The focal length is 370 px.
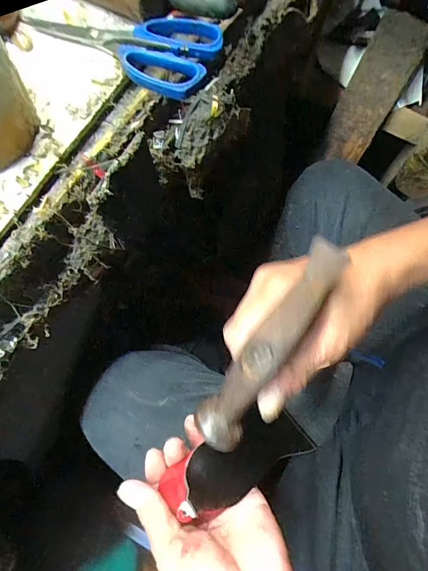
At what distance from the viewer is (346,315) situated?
0.768 feet

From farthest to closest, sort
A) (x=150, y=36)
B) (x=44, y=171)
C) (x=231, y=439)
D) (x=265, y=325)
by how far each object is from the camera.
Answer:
(x=150, y=36), (x=44, y=171), (x=231, y=439), (x=265, y=325)

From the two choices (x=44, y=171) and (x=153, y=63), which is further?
(x=153, y=63)

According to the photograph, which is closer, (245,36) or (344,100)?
(245,36)

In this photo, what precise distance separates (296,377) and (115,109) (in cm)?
25.5

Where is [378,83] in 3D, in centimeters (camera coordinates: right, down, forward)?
(29.0, -35.5, 64.6)

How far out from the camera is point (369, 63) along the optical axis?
2.054 feet

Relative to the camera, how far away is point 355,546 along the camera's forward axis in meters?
0.309

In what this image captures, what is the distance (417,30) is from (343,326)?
681mm

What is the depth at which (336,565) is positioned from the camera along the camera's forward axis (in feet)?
1.037

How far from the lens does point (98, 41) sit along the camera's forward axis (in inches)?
12.33

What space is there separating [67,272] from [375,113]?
0.633m

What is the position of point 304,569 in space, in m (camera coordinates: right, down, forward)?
(0.079, 0.247, 0.319)

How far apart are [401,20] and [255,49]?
400 mm

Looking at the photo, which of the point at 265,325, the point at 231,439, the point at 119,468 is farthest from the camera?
the point at 119,468

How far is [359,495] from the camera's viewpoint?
0.988ft

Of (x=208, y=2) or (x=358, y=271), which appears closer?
(x=358, y=271)

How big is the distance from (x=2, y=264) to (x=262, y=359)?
187mm

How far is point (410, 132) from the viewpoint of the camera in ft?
2.258

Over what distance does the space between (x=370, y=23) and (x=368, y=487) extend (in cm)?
68.4

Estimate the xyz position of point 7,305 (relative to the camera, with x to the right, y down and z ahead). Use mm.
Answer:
(-146, 14, 259)

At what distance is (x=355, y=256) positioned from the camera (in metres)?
0.258

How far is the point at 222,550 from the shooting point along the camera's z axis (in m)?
0.240
